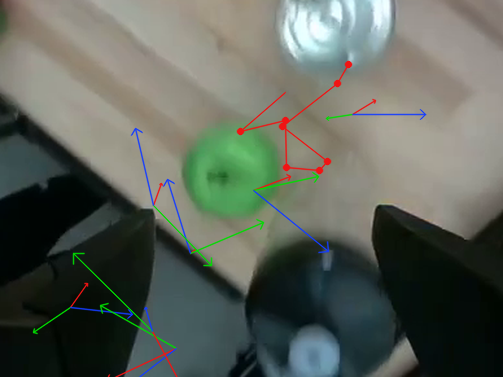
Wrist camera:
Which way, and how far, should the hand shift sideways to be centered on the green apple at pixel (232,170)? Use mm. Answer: 12 millimetres left
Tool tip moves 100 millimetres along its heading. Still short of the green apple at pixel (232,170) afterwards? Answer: yep
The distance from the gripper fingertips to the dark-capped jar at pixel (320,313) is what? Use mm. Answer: about 85 millimetres
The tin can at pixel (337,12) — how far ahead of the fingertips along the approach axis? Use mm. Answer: about 219 millimetres
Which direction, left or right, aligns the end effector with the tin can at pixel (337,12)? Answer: right
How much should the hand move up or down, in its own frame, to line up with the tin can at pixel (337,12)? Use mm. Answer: 49 millimetres up
